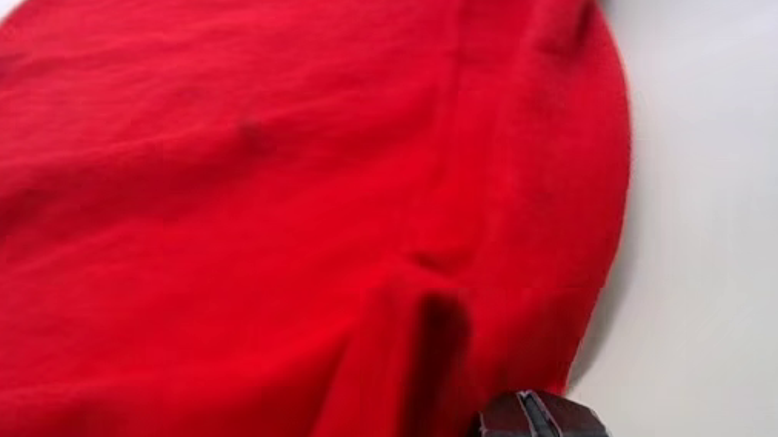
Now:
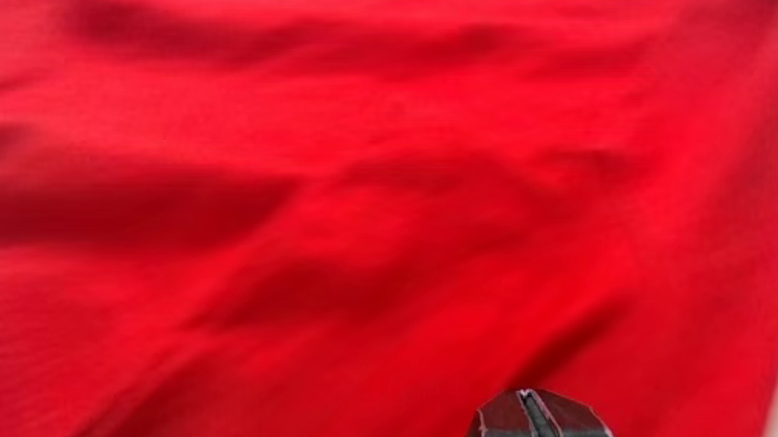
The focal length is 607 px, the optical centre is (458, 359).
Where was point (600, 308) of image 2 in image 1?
out of view
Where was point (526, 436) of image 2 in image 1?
on the gripper
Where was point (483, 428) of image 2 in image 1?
on the gripper
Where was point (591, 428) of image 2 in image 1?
on the gripper
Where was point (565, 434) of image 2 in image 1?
on the gripper
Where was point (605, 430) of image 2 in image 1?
on the gripper
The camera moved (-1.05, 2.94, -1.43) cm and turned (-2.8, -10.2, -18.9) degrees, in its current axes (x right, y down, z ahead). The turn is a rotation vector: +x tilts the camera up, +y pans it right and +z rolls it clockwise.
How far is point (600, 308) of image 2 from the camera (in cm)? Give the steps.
In image 1: out of view, so can't triangulate
Depth ≈ 12.0 cm
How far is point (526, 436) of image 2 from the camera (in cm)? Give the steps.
In image 1: it moves with the camera, so can't triangulate
Depth ≈ 7.3 cm
